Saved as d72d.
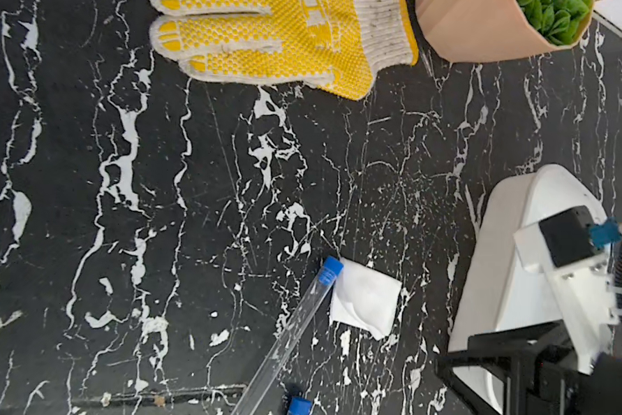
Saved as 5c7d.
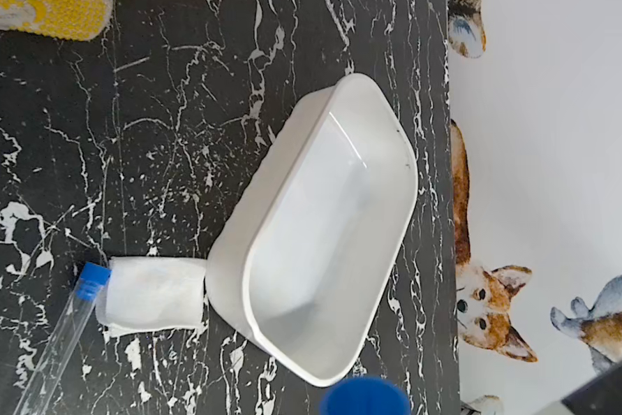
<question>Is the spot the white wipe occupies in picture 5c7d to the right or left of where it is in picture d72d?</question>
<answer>left</answer>
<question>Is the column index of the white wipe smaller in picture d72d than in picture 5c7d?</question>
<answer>no</answer>
